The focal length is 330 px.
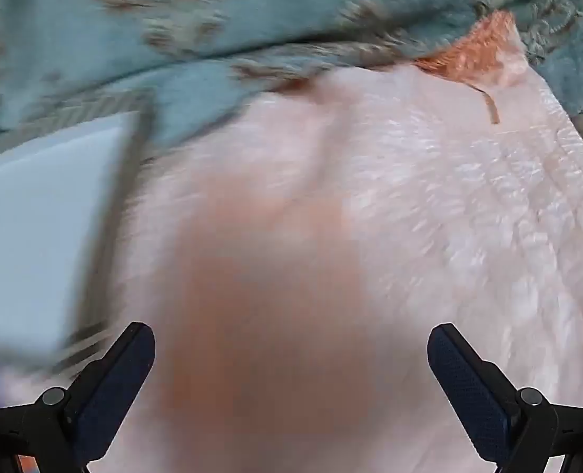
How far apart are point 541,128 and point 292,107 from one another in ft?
0.673

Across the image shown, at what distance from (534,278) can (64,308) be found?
0.971 ft

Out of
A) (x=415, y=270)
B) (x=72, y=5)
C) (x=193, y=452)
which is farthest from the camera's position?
(x=72, y=5)

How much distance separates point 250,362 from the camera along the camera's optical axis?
149mm

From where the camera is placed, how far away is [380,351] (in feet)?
0.484

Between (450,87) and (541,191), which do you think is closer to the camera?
(541,191)

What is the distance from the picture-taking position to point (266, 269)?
177 mm

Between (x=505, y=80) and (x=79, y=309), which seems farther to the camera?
(x=505, y=80)

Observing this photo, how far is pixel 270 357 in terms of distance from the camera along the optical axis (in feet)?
0.495

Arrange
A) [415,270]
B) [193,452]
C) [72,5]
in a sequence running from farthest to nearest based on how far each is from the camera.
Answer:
[72,5]
[415,270]
[193,452]

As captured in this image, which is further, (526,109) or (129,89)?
(129,89)

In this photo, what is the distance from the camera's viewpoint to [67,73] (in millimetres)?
234

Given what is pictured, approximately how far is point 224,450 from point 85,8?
358mm

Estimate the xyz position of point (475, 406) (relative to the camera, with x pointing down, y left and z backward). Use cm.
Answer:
(4.6, -5.0, -6.9)

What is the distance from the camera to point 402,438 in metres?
0.122

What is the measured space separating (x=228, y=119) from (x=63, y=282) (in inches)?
6.63

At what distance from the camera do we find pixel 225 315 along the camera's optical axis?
16.1 centimetres

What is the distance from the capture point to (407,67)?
23.3cm

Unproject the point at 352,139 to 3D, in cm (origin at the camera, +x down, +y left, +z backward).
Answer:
(-6.2, -3.9, -20.0)

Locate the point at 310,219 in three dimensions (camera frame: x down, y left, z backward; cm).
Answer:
(-1.0, -1.1, -19.0)

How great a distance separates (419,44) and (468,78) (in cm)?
5.4

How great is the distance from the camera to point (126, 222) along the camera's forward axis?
19.4cm

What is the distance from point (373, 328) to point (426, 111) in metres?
0.156
